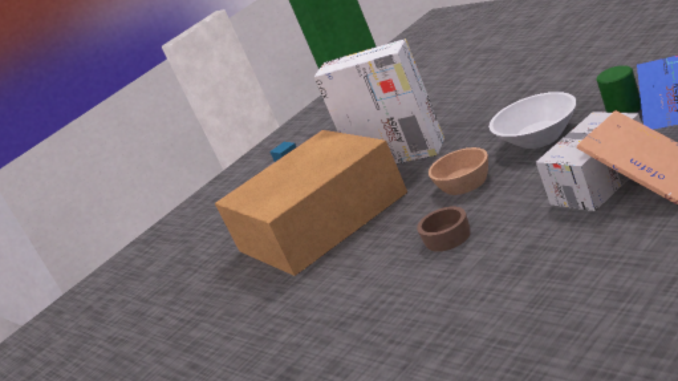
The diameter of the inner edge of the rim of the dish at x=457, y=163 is 51 mm.
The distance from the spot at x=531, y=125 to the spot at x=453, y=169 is 90 mm.
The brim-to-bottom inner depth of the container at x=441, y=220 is 14 mm.
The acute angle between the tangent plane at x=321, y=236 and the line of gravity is 0°.
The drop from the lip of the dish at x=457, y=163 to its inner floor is 16 mm.
